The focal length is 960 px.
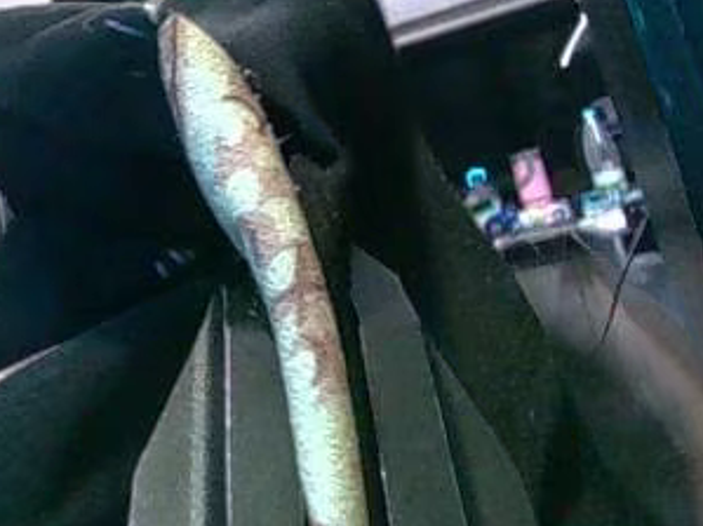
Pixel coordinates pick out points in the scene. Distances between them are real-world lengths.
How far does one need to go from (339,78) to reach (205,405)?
1.74 inches

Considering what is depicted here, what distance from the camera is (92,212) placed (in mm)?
112

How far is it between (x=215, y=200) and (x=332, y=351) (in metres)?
0.019

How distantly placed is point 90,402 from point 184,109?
0.119ft

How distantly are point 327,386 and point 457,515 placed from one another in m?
0.013

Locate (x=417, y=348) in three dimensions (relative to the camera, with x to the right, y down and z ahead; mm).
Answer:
(5, 7, 85)

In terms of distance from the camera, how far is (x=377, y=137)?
0.363 feet

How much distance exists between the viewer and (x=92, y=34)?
0.101m

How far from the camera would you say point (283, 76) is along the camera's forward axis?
0.099 meters

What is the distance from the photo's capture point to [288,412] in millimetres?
78

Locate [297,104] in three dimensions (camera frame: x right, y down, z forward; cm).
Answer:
(-0.6, -1.7, 9.9)

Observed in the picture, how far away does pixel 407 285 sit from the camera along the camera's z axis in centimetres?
10.7

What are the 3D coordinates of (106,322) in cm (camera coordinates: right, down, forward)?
(-2.9, 0.7, 11.0)

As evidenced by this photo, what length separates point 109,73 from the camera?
0.101 meters

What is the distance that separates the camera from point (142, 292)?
4.51 inches

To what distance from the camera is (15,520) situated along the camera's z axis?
0.104m
